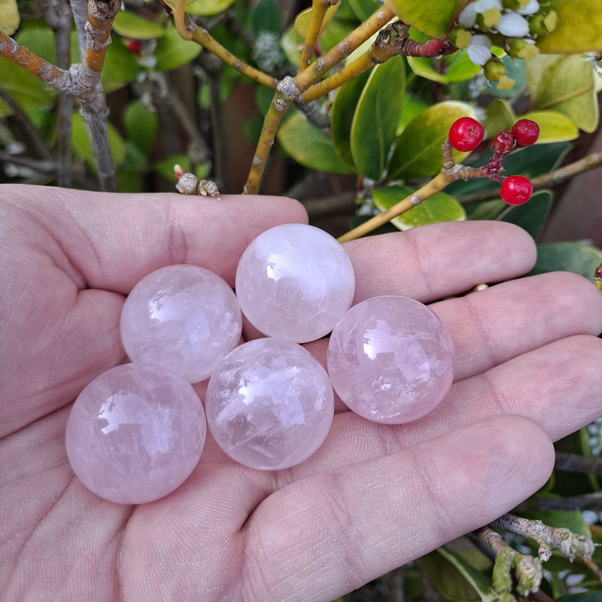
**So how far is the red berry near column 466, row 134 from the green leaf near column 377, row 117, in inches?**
1.8 in.

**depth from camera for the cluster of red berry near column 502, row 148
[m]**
0.180 m.

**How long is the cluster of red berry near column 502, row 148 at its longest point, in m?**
0.024 m.

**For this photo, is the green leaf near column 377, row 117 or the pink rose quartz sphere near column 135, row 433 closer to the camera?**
The pink rose quartz sphere.

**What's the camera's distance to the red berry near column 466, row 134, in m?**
0.179 m.

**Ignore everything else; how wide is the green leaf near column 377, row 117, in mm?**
13 mm.

